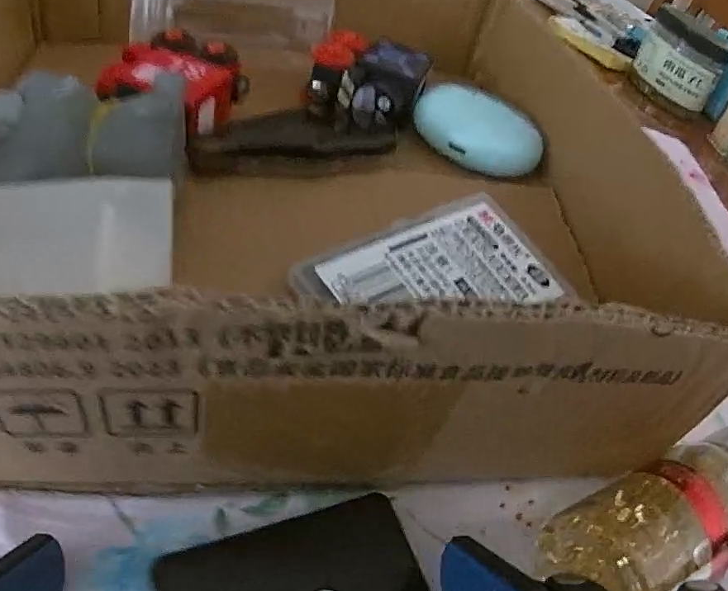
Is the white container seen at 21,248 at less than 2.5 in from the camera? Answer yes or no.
No

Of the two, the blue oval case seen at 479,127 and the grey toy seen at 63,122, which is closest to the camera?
The grey toy

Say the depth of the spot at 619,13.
574 mm

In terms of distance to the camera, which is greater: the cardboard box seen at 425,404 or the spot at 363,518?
The spot at 363,518

